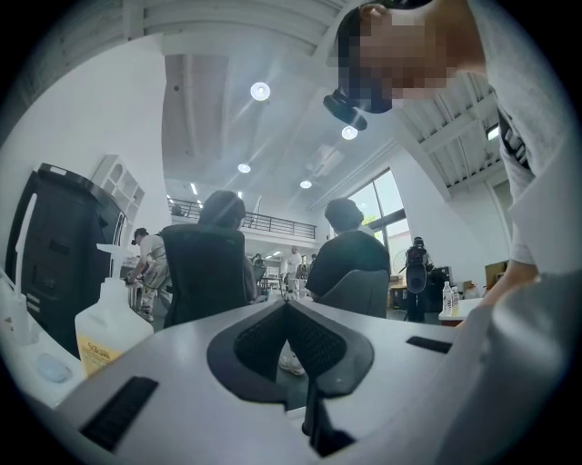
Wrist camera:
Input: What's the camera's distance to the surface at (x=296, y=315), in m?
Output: 0.094
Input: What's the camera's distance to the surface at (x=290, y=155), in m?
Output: 5.080
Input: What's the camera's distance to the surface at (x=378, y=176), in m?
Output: 4.416
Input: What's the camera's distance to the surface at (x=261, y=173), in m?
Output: 5.933
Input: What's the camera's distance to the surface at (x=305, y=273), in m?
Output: 3.528
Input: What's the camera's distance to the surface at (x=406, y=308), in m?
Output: 2.397
